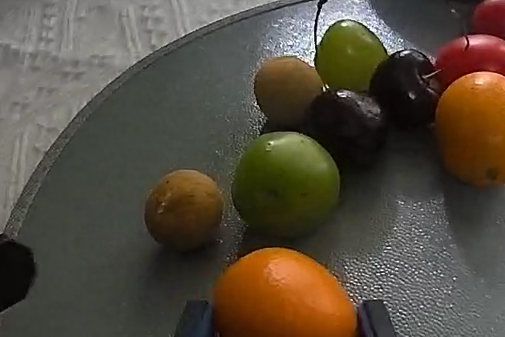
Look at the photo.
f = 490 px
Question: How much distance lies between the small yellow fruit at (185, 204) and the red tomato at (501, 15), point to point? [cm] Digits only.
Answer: 14.8

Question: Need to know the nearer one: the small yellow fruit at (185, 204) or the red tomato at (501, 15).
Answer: small yellow fruit

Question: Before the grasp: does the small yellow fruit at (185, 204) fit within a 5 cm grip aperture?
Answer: Yes

